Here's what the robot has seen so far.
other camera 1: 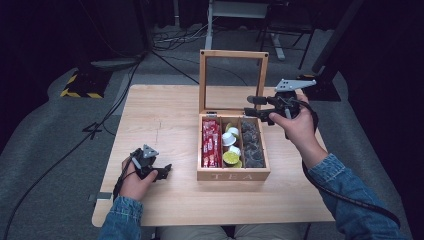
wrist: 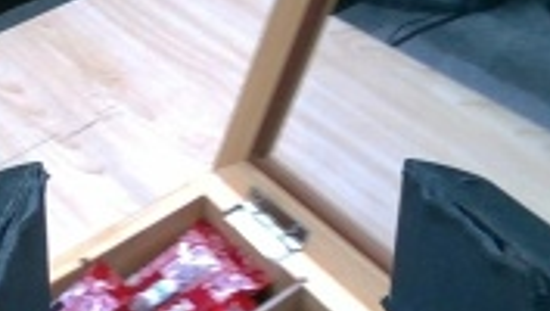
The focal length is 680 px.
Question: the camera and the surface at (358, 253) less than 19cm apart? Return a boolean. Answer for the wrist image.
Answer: false

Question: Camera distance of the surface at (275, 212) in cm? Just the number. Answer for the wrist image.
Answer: 31.8

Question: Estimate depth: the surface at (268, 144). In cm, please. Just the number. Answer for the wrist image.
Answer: 32.6

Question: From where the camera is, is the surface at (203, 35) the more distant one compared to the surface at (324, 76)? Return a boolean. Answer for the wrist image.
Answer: true

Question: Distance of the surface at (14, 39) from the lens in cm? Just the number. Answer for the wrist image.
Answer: 54.8

